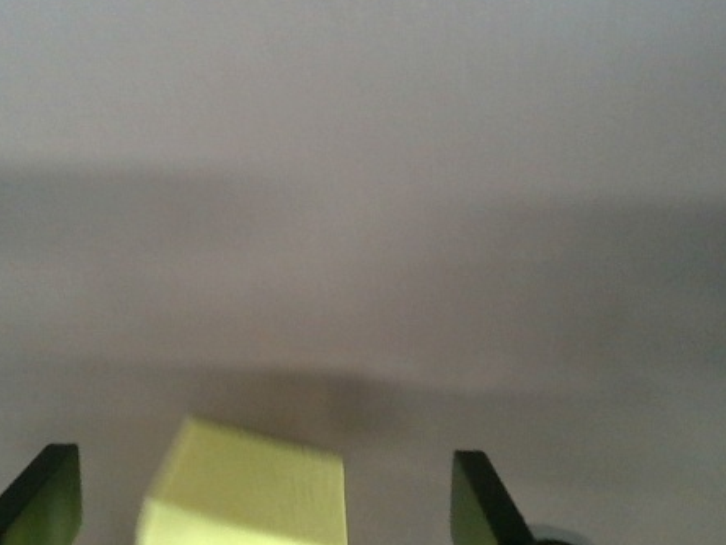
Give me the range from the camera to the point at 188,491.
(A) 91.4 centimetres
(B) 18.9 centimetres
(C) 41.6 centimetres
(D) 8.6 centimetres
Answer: (B) 18.9 centimetres
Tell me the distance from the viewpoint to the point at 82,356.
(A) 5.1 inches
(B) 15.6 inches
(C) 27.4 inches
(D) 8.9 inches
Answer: (D) 8.9 inches
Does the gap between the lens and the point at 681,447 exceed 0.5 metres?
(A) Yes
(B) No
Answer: (B) No
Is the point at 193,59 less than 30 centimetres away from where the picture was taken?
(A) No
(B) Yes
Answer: (B) Yes
